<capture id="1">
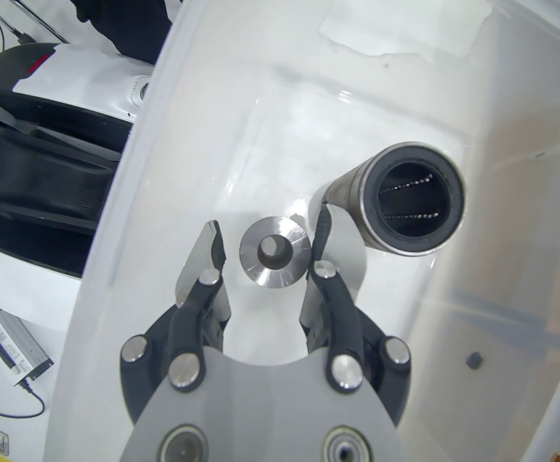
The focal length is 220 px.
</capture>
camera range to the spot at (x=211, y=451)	2 inches
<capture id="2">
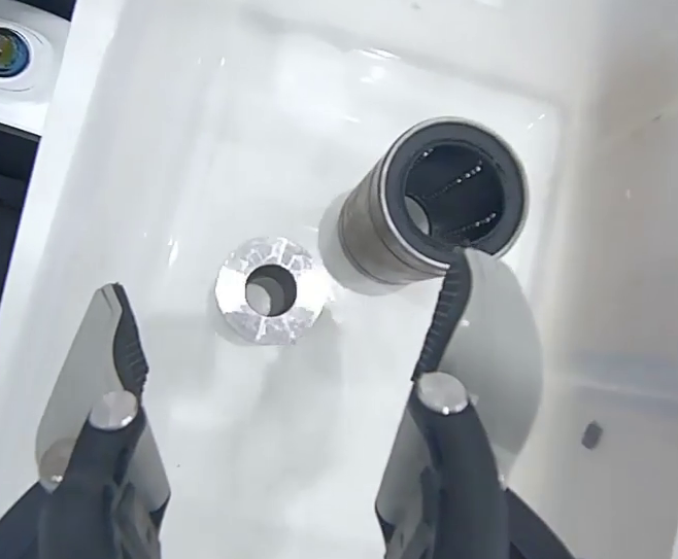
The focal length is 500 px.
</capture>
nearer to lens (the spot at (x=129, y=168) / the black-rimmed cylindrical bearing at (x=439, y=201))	the spot at (x=129, y=168)
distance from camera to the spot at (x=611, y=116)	9 inches
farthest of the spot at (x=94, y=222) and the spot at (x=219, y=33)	the spot at (x=219, y=33)
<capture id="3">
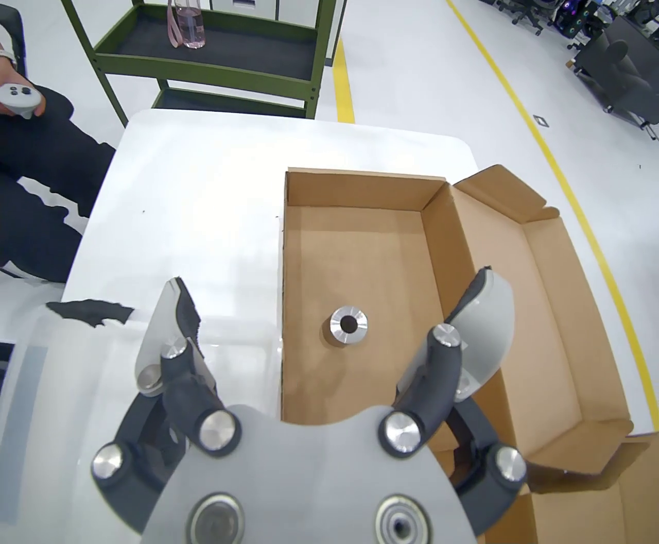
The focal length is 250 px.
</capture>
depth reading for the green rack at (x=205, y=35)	31 inches
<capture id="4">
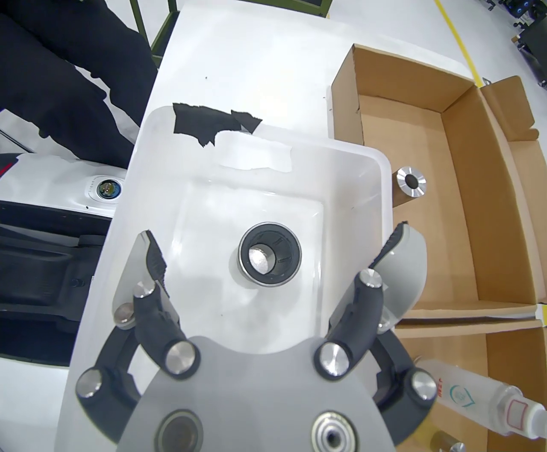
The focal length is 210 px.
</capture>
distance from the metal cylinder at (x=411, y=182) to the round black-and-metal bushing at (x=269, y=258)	7 inches
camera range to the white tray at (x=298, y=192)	10 inches
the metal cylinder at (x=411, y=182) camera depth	9 inches
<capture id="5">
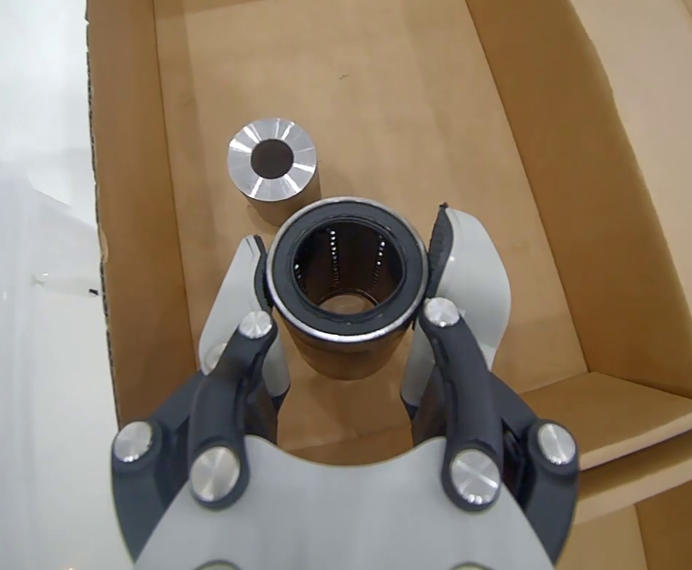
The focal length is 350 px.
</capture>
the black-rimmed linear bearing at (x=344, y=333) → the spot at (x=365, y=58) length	7 inches
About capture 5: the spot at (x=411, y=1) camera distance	8 inches
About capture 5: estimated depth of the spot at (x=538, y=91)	6 inches
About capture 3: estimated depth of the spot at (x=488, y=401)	9 inches
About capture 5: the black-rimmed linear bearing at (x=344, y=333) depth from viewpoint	4 inches
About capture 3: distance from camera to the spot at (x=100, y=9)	56 inches
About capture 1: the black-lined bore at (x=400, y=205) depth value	5 inches
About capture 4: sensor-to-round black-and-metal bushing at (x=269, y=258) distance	9 inches
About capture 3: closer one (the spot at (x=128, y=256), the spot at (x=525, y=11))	the spot at (x=128, y=256)
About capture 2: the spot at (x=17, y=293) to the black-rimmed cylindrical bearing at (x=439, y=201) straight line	7 inches
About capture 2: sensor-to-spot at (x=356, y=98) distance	9 inches
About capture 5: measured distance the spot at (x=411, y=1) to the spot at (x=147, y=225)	8 inches
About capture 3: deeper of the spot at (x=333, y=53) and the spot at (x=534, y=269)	the spot at (x=333, y=53)
